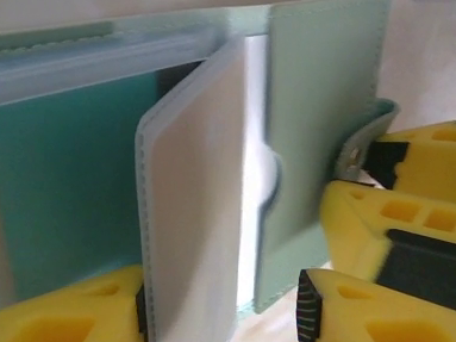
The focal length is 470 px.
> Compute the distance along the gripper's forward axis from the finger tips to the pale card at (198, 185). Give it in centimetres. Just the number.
1.2
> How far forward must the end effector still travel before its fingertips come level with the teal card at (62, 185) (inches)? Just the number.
0.4
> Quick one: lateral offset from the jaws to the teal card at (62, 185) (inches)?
left 1.4
